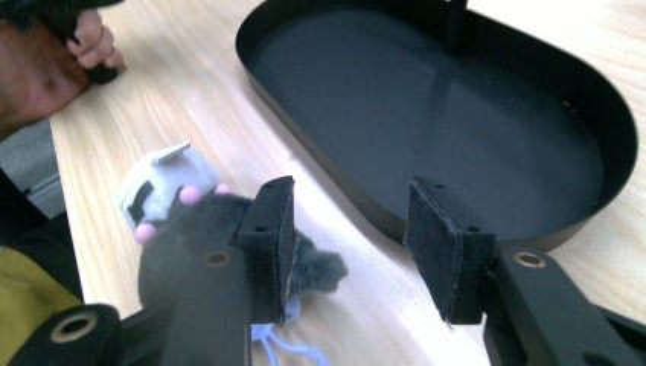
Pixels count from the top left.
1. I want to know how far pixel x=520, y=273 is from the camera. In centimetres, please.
roughly 6.1 cm
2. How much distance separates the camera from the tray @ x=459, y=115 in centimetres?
roughly 22.4 cm
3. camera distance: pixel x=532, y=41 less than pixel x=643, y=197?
no
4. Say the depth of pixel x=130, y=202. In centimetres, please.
roughly 17.2 cm
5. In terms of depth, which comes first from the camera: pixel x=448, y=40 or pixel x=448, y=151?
pixel x=448, y=151
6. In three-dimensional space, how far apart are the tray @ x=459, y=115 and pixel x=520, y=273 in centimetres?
roughly 18.4 cm
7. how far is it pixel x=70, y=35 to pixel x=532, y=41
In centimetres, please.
roughly 35.3 cm
